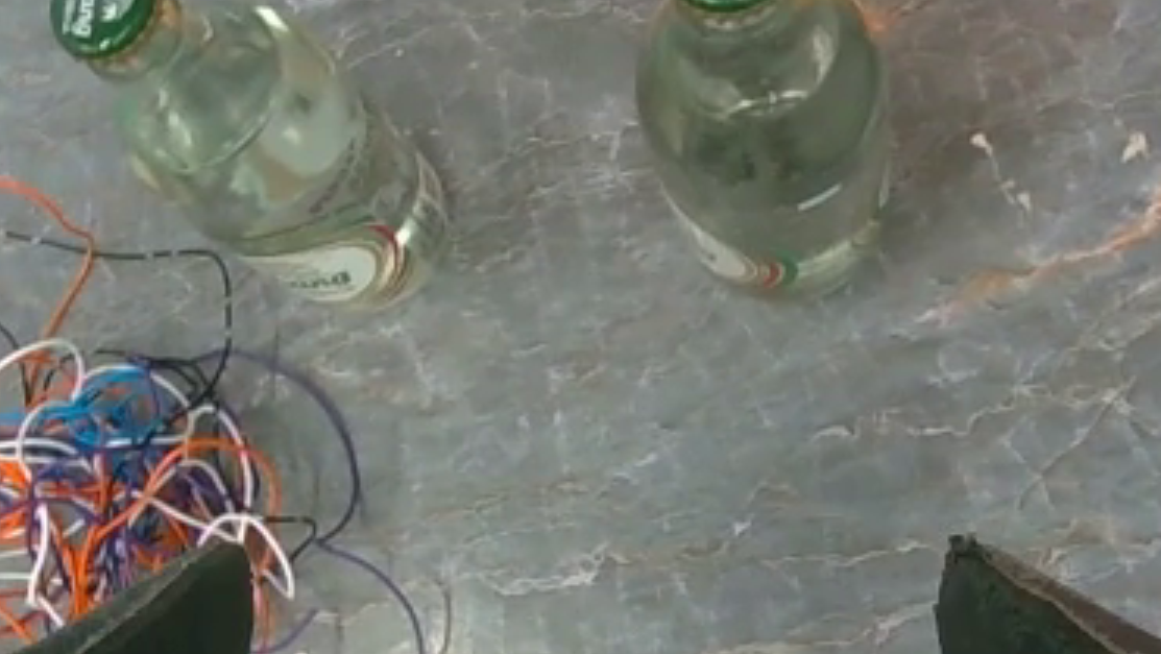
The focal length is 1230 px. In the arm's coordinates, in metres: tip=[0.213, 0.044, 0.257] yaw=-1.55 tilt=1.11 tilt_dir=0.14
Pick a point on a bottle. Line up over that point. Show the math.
Bottle: at (248, 126)
Where the gripper would land: (781, 646)
Error right in the image ~ -0.119 m
Error up in the image ~ 0.131 m
Image right, in the arm's axes = (cos(yaw), sin(yaw)) = (cos(-1.55), sin(-1.55)) = (0.021, -1.000)
Image up, in the arm's axes = (-sin(yaw), cos(yaw)) = (1.000, 0.021)
Move = error right * image right + error up * image up = -0.119 * (0.021, -1.000) + 0.131 * (1.000, 0.021) = (0.129, 0.122) m
Target = tip + move = (0.213, 0.044) + (0.129, 0.122) = (0.342, 0.166) m
Length of the move = sqrt(0.129**2 + 0.122**2) = 0.178 m
Lined up before the move (within 0.02 m)? 0.178 >= 0.02, so no
